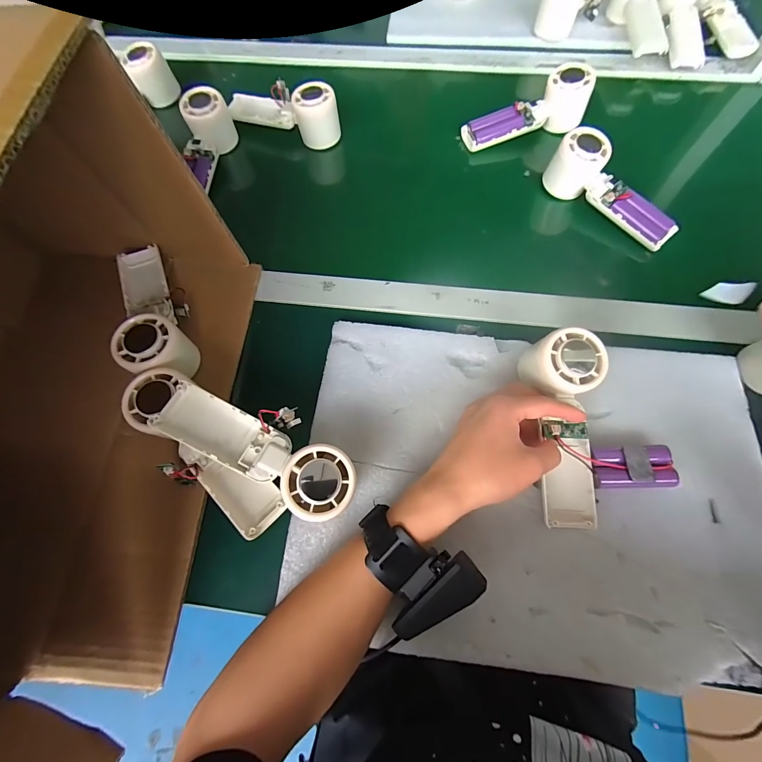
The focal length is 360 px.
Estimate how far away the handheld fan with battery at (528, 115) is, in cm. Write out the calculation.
Endpoints: (468, 151), (595, 75)
True span ≈ 19.8 cm
Apparent span = √((595 − 468)² + (151 − 75)²) = 148 px
Depth = focal length × true span / apparent span = 360 × 19.8 / 148 = 48.2 cm
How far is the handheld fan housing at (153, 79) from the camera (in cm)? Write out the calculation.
Endpoints: (130, 44), (171, 105)
True span ≈ 10.8 cm
Apparent span = √((171 − 130)² + (105 − 44)²) = 73 px
Depth = focal length × true span / apparent span = 360 × 10.8 / 73 = 53.3 cm
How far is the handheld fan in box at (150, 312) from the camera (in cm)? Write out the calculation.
Endpoints: (139, 249), (191, 379)
True span ≈ 14.3 cm
Apparent span = √((191 − 139)² + (379 − 249)²) = 140 px
Depth = focal length × true span / apparent span = 360 × 14.3 / 140 = 36.8 cm
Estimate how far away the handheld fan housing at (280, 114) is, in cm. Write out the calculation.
Endpoints: (230, 114), (339, 116)
True span ≈ 14.8 cm
Apparent span = √((339 − 230)² + (116 − 114)²) = 109 px
Depth = focal length × true span / apparent span = 360 × 14.8 / 109 = 48.9 cm
